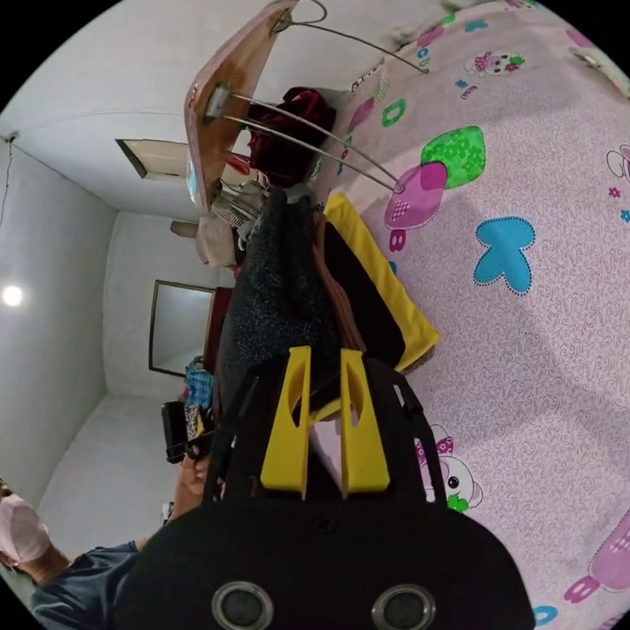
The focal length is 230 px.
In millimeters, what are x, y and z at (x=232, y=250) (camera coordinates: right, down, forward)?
(-1083, -870, 2884)

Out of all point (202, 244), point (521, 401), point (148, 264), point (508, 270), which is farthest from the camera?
point (148, 264)

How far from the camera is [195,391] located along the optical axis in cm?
371.6

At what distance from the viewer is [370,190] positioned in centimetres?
46.2

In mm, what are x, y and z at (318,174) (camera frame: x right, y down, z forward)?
(10, -533, 785)

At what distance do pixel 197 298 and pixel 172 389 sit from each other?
1.969 metres

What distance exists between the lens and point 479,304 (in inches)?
8.76

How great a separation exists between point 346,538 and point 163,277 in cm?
476.5

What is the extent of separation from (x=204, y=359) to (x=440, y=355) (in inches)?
165.55

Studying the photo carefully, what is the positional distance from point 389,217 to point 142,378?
17.477ft

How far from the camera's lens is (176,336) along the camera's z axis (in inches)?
160.55

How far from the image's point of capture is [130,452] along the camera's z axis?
2.249m

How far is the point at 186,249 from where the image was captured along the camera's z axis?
3823 millimetres

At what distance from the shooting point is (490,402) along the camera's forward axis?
0.610ft

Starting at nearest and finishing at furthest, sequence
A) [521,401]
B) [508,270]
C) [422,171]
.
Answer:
[521,401], [508,270], [422,171]

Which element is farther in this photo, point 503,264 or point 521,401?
point 503,264

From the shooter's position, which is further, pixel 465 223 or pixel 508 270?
pixel 465 223

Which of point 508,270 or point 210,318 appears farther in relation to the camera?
point 210,318

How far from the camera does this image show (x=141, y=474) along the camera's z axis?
2.007 metres

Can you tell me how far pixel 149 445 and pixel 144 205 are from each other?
12.260 ft

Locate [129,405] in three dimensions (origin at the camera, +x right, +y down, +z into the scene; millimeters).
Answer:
(-3380, 1487, 3077)

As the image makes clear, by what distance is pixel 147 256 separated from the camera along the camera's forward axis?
140.27 inches

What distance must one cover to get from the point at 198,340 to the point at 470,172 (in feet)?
15.811
